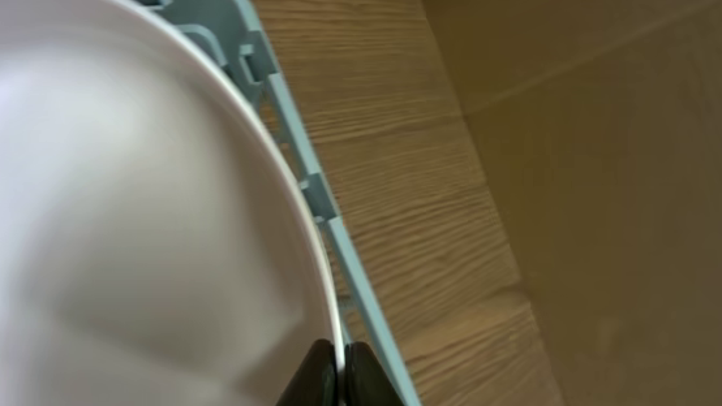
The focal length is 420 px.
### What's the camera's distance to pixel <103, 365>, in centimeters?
Roughly 13.5 centimeters.

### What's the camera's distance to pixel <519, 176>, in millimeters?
Estimated at 478 millimeters.

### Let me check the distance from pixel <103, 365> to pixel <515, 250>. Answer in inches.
17.8 inches

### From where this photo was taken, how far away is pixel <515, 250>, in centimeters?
It's about 50.2 centimeters away.

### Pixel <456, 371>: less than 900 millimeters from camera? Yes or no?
Yes

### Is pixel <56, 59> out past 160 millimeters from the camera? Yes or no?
No

